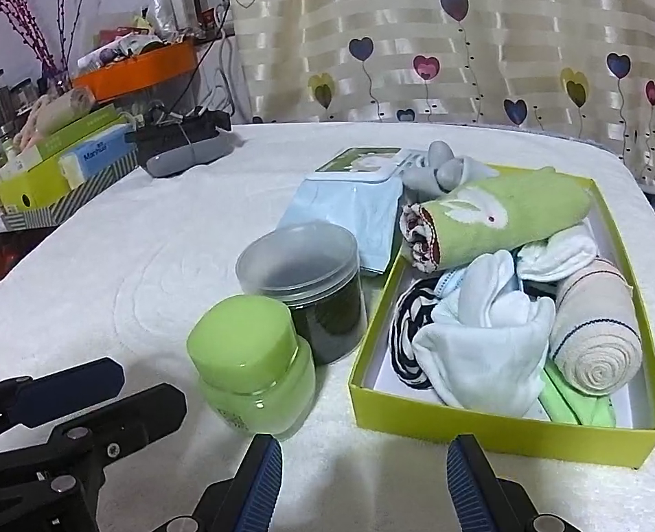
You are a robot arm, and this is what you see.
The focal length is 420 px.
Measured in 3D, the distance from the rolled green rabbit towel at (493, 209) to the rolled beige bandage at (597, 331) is 3.4 in.
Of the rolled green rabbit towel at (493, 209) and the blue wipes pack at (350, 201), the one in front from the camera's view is the rolled green rabbit towel.
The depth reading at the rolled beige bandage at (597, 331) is 6.1 in.
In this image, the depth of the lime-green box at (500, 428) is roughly 6.4 in.
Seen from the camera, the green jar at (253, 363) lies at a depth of 6.8 in.
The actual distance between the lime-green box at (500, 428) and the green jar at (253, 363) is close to 4.4 in.
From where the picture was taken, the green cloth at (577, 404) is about 6.5 in away.
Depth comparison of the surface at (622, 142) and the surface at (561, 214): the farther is the surface at (622, 142).
